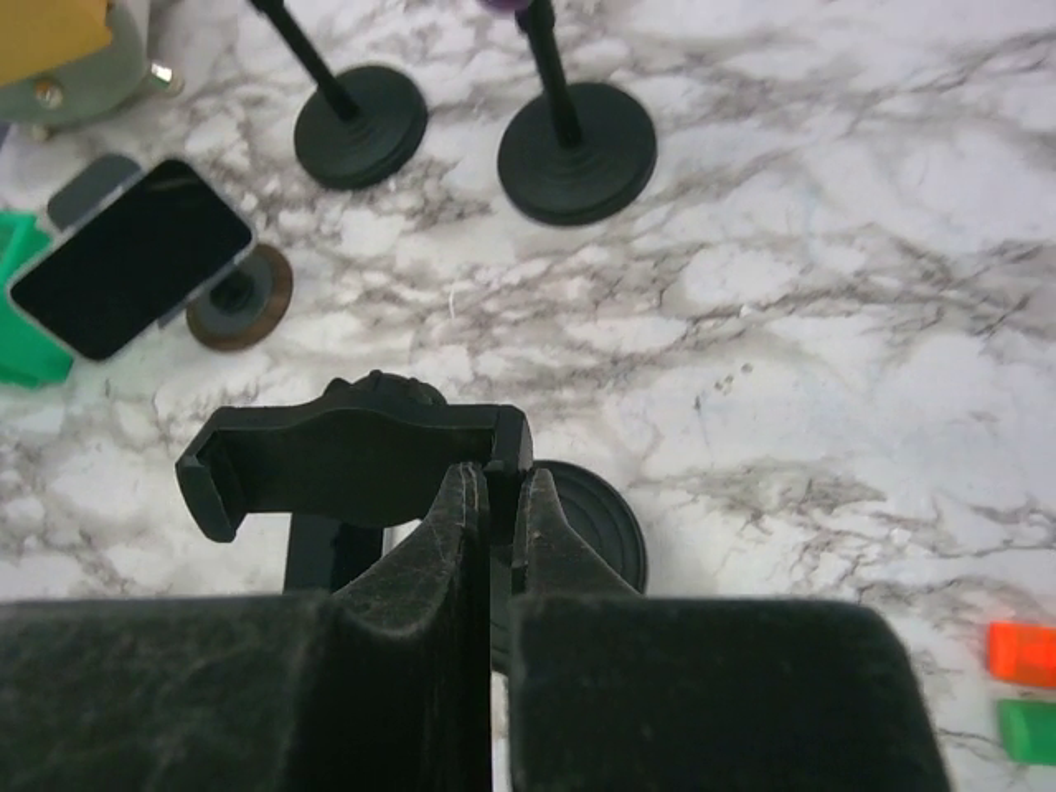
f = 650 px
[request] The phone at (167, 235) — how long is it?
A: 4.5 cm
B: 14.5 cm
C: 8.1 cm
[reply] B: 14.5 cm
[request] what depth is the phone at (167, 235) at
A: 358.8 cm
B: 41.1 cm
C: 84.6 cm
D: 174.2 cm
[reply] B: 41.1 cm
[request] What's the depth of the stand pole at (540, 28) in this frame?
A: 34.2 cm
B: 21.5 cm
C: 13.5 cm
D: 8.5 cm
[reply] A: 34.2 cm
